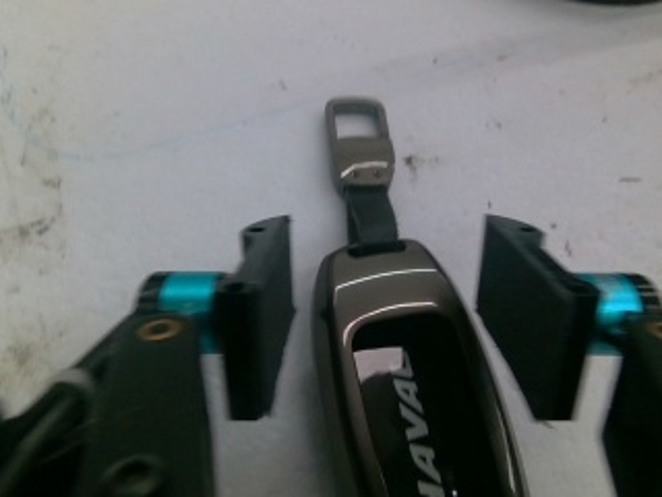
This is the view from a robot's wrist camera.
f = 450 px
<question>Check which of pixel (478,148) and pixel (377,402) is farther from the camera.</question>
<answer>pixel (478,148)</answer>
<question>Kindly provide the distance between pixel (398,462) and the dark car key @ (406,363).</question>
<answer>approximately 19 millimeters</answer>
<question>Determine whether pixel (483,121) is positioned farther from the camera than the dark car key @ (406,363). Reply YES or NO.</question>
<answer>YES</answer>
